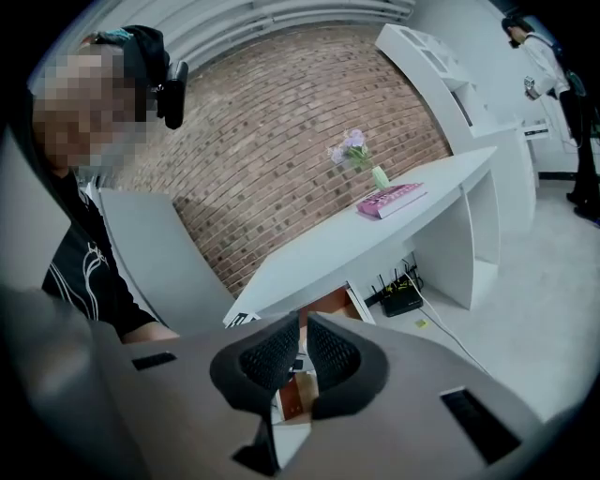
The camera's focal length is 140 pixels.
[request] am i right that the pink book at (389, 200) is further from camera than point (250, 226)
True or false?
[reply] false
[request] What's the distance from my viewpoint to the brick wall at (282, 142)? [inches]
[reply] 32.7 in
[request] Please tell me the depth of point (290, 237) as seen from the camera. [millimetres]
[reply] 958 mm
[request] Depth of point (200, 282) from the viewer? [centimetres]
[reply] 74.1 cm
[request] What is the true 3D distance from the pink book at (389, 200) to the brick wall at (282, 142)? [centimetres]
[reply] 80.8 cm
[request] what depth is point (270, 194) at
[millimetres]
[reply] 896 mm
